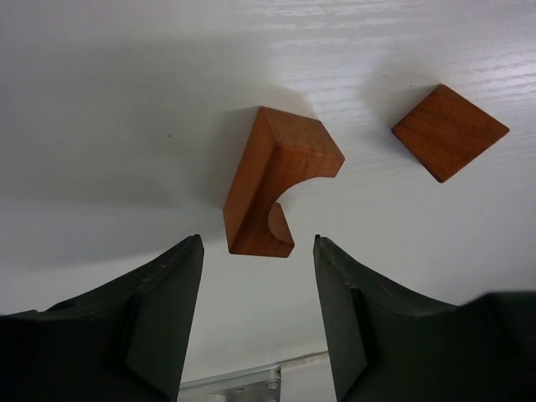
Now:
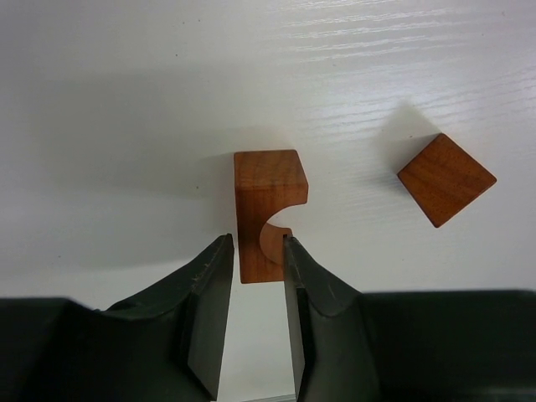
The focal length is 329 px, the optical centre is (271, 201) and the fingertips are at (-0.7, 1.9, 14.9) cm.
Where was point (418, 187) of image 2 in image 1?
[417, 141]
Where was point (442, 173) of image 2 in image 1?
[445, 126]
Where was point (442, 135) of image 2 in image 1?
[442, 86]
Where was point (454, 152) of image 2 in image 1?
[458, 103]
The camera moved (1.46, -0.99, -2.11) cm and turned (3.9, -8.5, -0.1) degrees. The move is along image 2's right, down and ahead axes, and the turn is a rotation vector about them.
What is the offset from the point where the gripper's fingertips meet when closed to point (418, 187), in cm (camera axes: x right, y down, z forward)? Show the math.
Same point in image 1: (417, 141)
Lens distortion: small
Corrected for the turn = (417, 141) rotated by (-3.9, 8.5, 0.1) degrees = (478, 160)
Parallax in x = 478 − 418 = 60 px
Pixels from centre = 478 − 271 = 207 px
Depth = (focal length × move right − pixels from centre × move ahead) / parallax = (329 × 1.46 − 207 × (-2.11)) / 60 = (480.34 − (-436.77)) / 60 = 917.11 / 60 = 15.3 cm
Right of the camera = (x − centre x) × depth / focal length = (418 − 271) × 15.3 / 329 = 6.8 cm
Down from the camera = (y − centre y) × depth / focal length = (187 − 201) × 15.3 / 329 = -0.7 cm
From the fingertips = (right, down, depth) − fingertips = (6.8, -0.7, 15.3) − (-0.7, 1.9, 14.9) = (7.5, -2.6, 0.4) cm
Between the fingers? no
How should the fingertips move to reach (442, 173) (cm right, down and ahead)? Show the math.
Same point in image 1: (445, 126)
Lens distortion: small
Corrected for the turn = (445, 126) rotated by (-3.9, 8.5, 0.1) degrees = (510, 144)
Parallax in x = 510 − 442 = 68 px
Pixels from centre = 510 − 271 = 239 px
Depth = (focal length × move right − pixels from centre × move ahead) / parallax = (329 × 1.46 − 239 × (-2.11)) / 68 = (480.34 − (-504.29)) / 68 = 984.63 / 68 = 14.5 cm
Right of the camera = (x − centre x) × depth / focal length = (442 − 271) × 14.5 / 329 = 7.5 cm
Down from the camera = (y − centre y) × depth / focal length = (173 − 201) × 14.5 / 329 = -1.2 cm
From the fingertips = (right, down, depth) − fingertips = (7.5, -1.2, 14.5) − (-0.7, 1.9, 14.9) = (8.2, -3.1, -0.4) cm
Between the fingers? no
